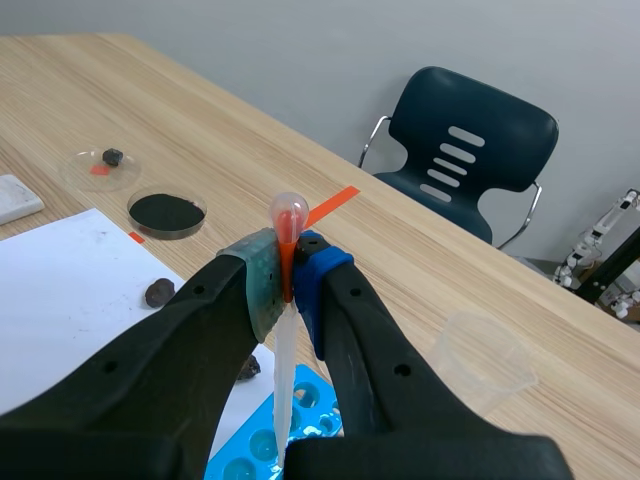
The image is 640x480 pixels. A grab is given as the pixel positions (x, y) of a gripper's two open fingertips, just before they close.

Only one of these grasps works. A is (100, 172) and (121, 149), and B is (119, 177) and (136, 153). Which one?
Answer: A

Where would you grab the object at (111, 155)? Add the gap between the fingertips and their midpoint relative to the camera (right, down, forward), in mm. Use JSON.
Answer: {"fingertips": [[94, 154], [131, 166]], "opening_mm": 50, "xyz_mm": [-282, -102, 511]}

